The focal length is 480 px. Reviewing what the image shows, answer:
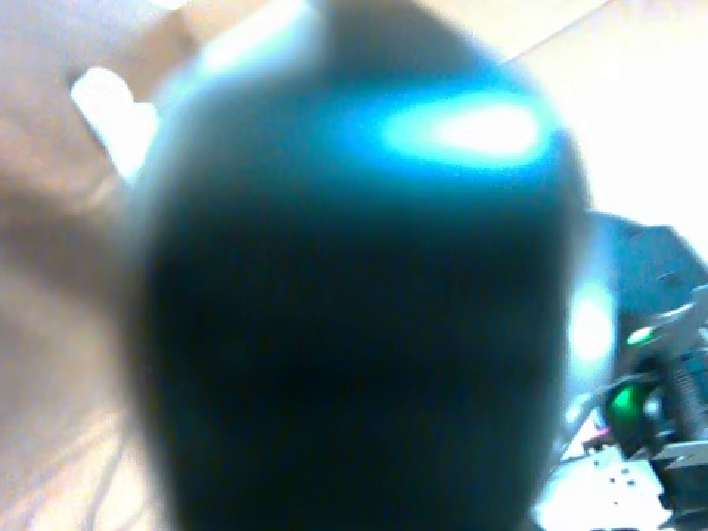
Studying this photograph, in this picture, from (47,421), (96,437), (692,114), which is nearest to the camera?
(47,421)

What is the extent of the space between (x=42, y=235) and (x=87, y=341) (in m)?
0.100

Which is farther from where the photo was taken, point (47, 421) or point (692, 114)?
point (692, 114)

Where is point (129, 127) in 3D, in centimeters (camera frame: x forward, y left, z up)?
(50.4, 24.1, 14.8)

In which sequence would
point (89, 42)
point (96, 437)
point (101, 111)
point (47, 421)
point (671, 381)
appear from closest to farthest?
point (671, 381), point (47, 421), point (96, 437), point (101, 111), point (89, 42)

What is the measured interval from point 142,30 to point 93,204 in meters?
0.416

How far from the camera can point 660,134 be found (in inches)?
31.87

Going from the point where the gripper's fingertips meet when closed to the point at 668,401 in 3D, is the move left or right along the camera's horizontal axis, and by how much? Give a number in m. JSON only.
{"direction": "right", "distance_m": 0.147}

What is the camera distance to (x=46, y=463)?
1.052ft

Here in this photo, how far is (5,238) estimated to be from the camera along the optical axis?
36.6 centimetres

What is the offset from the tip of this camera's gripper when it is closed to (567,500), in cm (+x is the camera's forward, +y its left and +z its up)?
(31.0, -18.3, -16.4)

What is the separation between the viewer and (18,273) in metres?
0.363

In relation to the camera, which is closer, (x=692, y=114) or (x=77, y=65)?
(x=77, y=65)

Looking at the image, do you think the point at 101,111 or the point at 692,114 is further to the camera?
the point at 692,114

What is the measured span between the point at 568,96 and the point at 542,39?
0.105m

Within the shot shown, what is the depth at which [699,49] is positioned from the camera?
76.6 cm

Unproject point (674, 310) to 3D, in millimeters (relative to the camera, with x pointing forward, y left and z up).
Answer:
(179, -118, -17)

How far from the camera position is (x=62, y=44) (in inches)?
21.20

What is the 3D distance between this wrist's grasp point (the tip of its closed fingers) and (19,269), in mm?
377

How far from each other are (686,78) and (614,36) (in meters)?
0.134

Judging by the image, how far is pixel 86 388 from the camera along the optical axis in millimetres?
373

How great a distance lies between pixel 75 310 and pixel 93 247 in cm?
7.5

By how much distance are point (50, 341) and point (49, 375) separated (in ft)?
0.092

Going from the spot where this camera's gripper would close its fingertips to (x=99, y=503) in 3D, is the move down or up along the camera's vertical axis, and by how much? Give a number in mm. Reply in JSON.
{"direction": "down", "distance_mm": 140}

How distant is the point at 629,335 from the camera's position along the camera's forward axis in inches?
7.23

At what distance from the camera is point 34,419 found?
1.071ft

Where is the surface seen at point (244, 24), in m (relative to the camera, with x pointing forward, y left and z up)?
(0.891, 0.207, 0.454)
